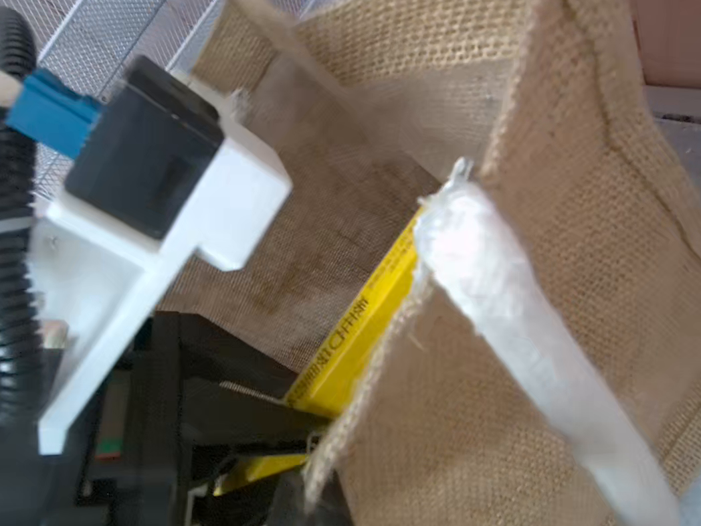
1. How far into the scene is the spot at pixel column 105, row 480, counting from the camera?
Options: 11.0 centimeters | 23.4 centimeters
11.0 centimeters
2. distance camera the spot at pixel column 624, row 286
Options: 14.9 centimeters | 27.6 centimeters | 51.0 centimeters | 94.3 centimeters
14.9 centimeters
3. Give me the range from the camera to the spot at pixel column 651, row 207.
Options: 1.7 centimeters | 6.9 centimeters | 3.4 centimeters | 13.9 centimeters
13.9 centimeters
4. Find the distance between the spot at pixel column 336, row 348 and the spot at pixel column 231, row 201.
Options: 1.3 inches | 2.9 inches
2.9 inches
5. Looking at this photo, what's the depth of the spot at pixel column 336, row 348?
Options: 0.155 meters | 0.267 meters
0.155 meters
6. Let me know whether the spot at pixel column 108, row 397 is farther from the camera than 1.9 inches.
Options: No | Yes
Yes
